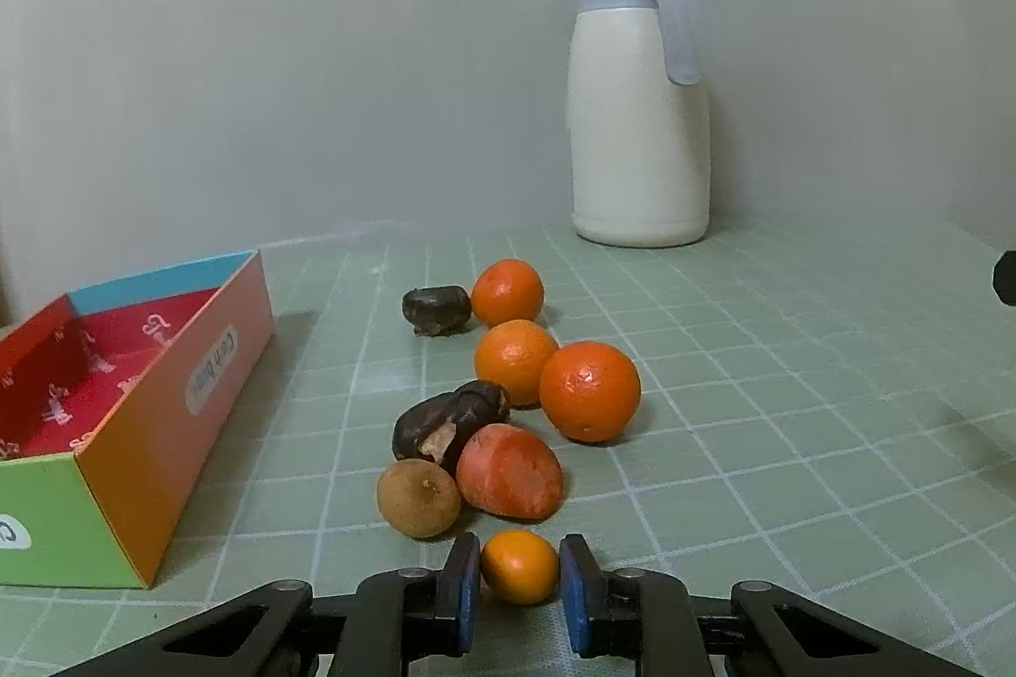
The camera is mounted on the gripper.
Q1. Hit the box at (55, 463) from its left side, as seen in the image: would it move toward the picture's middle?
A1. yes

Q2. If a photographer sorted just the small orange fruit at (587, 384) and the dark brown wrinkled fruit at (434, 308) into near and far layers, would the small orange fruit at (587, 384) go in the foreground or the background?
A2. the foreground

Q3. If the box at (55, 463) were dragged vertically to the bottom of the photo, would the bottom-left quarter contain it?
A3. yes

